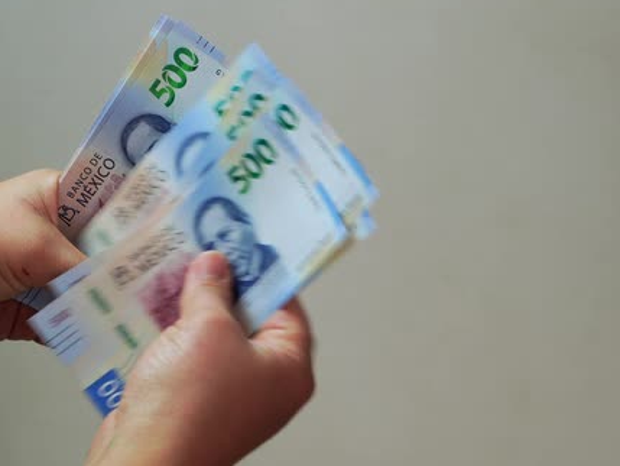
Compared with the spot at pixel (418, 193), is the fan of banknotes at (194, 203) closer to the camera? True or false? true
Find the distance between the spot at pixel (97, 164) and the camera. The spot at pixel (97, 164) lies at roughly 50.9 cm from the camera.
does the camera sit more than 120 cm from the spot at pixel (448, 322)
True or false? false
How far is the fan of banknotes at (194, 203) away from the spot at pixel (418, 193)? The distance of the fan of banknotes at (194, 203) from the spot at pixel (418, 193) is about 24.9 cm.
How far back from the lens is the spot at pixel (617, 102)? The camera sees the spot at pixel (617, 102) at a depth of 65.5 cm.
